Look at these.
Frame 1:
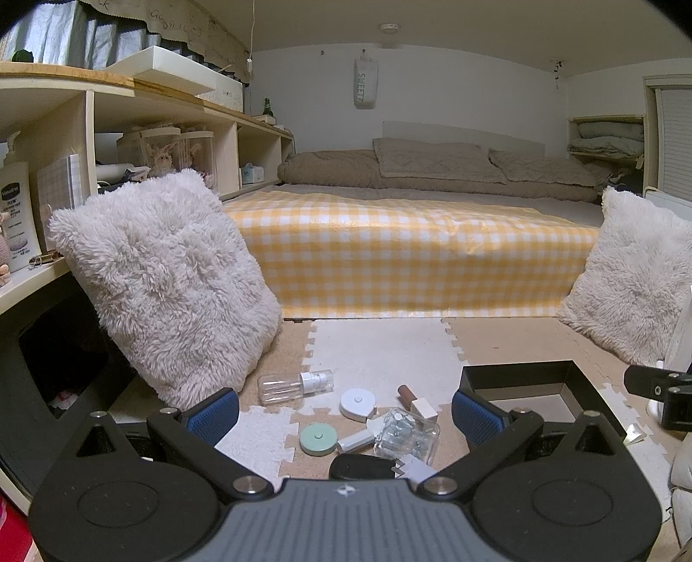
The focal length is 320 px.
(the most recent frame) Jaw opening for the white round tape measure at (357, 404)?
around 52 millimeters

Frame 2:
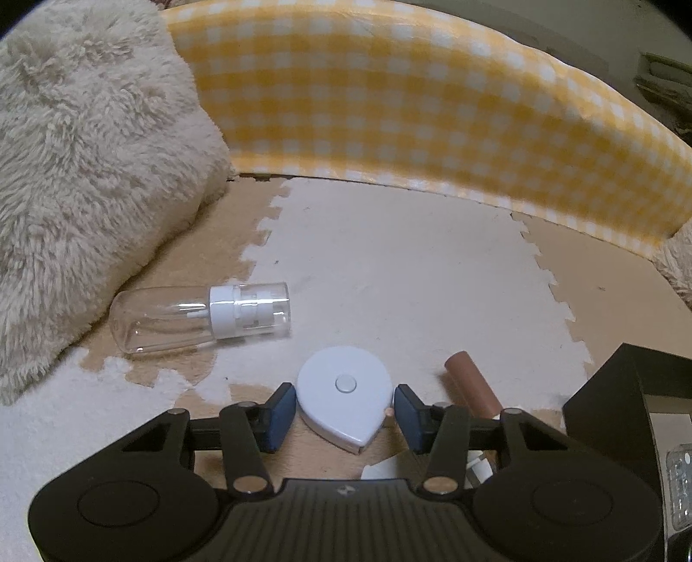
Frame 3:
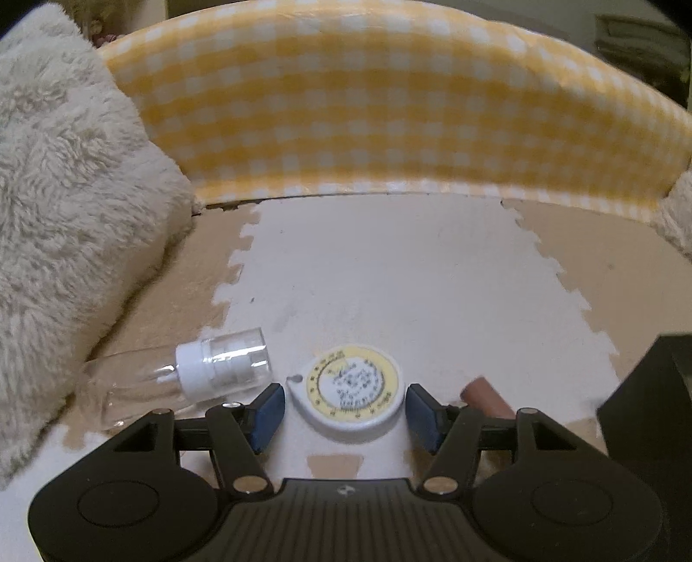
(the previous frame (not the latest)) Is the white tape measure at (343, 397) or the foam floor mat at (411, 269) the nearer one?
the white tape measure

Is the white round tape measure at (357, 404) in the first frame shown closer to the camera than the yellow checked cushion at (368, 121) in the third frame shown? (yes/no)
no

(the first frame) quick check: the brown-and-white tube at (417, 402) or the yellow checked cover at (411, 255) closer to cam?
the brown-and-white tube

